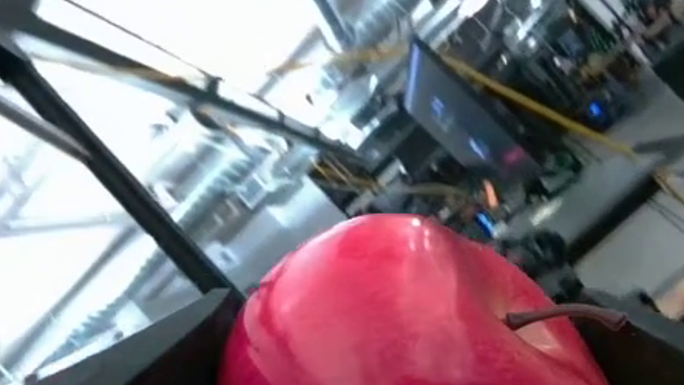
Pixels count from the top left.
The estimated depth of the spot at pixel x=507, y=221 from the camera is 61 in.
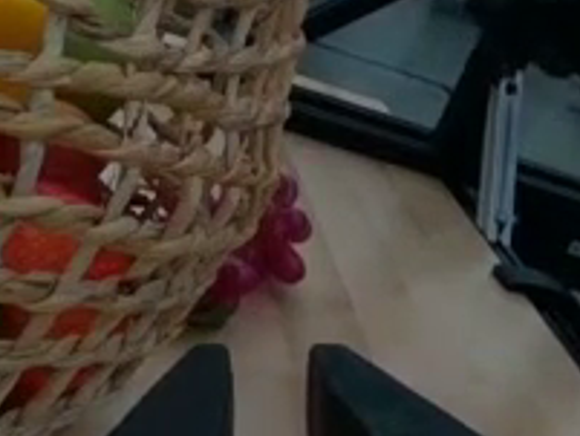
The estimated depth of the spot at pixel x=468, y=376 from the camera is 19 in.
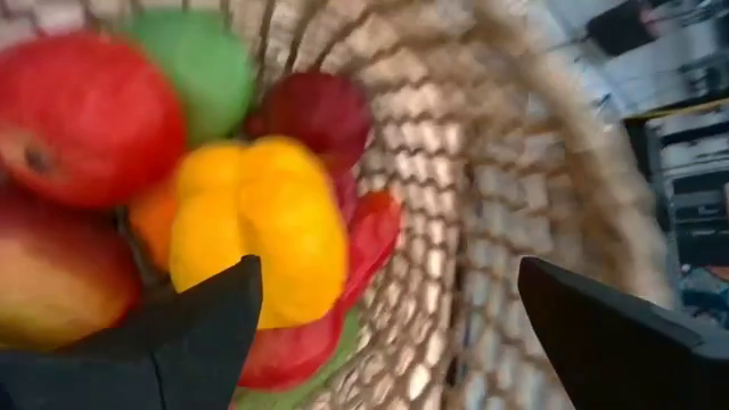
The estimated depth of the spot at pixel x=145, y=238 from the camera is 7 in.
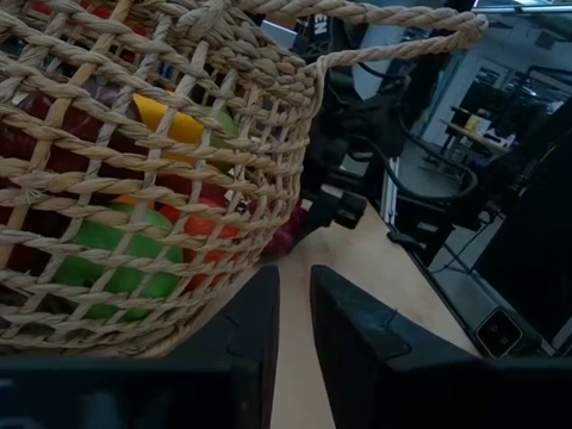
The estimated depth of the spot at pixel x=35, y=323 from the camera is 8 in.
